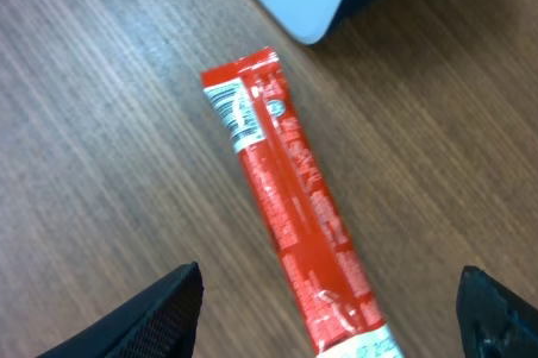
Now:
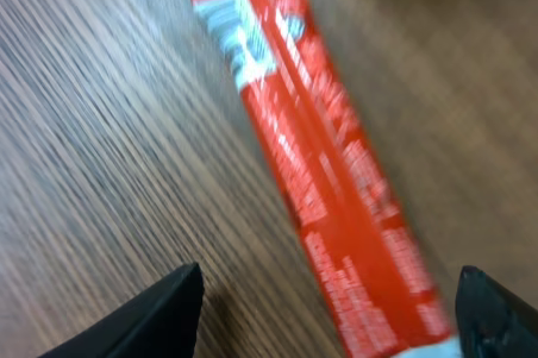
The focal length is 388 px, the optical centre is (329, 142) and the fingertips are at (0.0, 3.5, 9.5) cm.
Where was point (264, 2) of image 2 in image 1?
[256, 90]
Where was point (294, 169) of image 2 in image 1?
[275, 210]
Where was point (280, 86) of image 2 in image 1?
[266, 149]
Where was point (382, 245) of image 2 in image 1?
[336, 263]
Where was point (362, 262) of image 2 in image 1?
[322, 274]
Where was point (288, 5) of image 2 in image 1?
[273, 92]
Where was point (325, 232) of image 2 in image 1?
[297, 254]
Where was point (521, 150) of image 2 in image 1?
[440, 194]
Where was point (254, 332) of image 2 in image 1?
[246, 326]
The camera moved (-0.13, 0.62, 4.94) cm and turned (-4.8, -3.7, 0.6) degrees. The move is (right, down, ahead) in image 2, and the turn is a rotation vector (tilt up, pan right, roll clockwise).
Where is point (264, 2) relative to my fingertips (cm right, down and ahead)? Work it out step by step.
Match in image 1: (256, 90)
Lens distortion: small
With the camera's turn undone = (256, 90) rotated by (4.8, 3.7, -0.6) degrees = (280, 58)
Shift in y = 58 - 2 = 56 px
Pixels from centre = 58 - 142 = -84 px
Depth = (focal length * move down - pixels from centre * move ahead) / shift = (388 * 0.62 - (-84) * 4.94) / 56 = (240.56 - (-414.96)) / 56 = 655.52 / 56 = 11.7 cm
Right of the camera = (x - centre x) * depth / focal length = (264 - 329) * 11.7 / 388 = -2.0 cm
Down from the camera = (y - centre y) * depth / focal length = (2 - 142) * 11.7 / 388 = -4.2 cm
From the fingertips = (right, down, depth) - fingertips = (-2.0, -4.2, 11.7) - (0.0, 3.5, 9.5) = (-2.0, -7.7, 2.2) cm
Would closing now pinch that exact spot? no
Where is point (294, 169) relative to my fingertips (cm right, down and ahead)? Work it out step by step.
Match in image 1: (275, 210)
Lens distortion: small
With the camera's turn undone = (275, 210) rotated by (4.8, 3.7, -0.6) degrees = (301, 177)
Shift in y = 177 - 169 = 8 px, too small to triangulate
Depth: about 10.7 cm
Right of the camera = (x - centre x) * depth / focal length = (294 - 329) * 10.7 / 388 = -1.0 cm
Down from the camera = (y - centre y) * depth / focal length = (169 - 142) * 10.7 / 388 = 0.7 cm
From the fingertips = (right, down, depth) - fingertips = (-1.0, 0.7, 10.7) - (0.0, 3.5, 9.5) = (-1.0, -2.8, 1.2) cm
Would closing now pinch that exact spot? no
